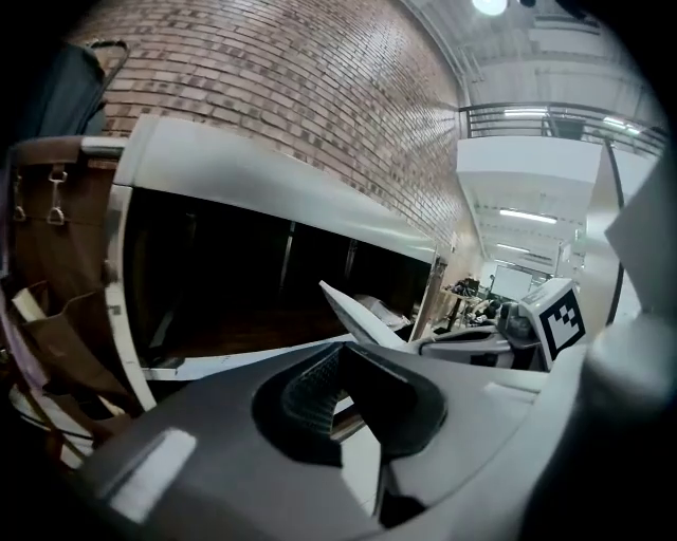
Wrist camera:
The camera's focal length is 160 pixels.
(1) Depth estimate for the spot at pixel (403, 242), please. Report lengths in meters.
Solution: 0.376
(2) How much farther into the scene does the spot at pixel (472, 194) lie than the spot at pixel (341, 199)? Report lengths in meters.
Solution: 2.043
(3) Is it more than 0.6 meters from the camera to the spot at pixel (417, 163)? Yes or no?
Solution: Yes
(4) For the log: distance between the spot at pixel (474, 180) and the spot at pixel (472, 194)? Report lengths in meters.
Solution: 0.576
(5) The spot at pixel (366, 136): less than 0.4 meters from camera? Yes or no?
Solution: No
